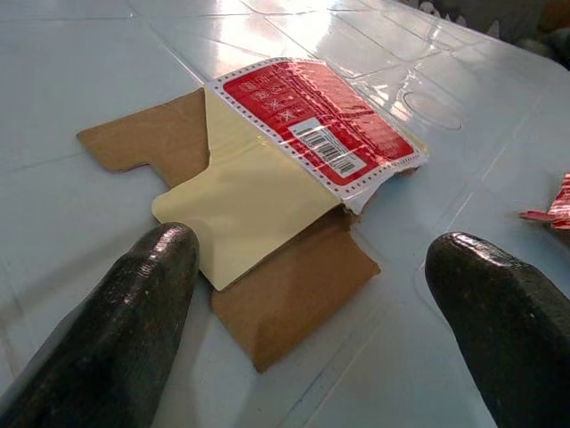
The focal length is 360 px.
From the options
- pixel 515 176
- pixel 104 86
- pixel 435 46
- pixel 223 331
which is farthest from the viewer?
pixel 435 46

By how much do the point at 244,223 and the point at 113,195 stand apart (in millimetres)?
48

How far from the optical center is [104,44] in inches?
7.72

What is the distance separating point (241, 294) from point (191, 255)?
0.022 m

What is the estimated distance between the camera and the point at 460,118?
0.268 metres

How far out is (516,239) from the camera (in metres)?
0.172

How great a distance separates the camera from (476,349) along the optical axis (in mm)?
78

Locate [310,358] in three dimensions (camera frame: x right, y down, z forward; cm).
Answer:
(0.6, 4.2, 10.3)

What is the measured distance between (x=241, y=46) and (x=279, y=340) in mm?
214

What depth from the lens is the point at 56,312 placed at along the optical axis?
0.092 metres

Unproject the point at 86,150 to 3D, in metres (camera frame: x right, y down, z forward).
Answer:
(-0.075, -0.023, 0.135)

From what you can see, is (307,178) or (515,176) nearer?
(307,178)

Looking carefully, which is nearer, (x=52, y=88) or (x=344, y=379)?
(x=344, y=379)

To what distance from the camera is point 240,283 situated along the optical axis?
106 mm

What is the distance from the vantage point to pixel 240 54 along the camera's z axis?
0.241m

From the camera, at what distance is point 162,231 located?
8.8 cm

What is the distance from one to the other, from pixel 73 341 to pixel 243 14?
30.7 cm

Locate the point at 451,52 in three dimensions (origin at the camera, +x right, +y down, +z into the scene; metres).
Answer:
(0.186, -0.183, 0.413)

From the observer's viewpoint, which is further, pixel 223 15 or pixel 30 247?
pixel 223 15

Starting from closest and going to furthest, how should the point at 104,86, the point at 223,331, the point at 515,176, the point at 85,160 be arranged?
1. the point at 223,331
2. the point at 85,160
3. the point at 104,86
4. the point at 515,176

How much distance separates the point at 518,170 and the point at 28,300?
255 mm

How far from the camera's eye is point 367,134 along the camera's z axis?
6.89 inches

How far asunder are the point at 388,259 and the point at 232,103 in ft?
0.305
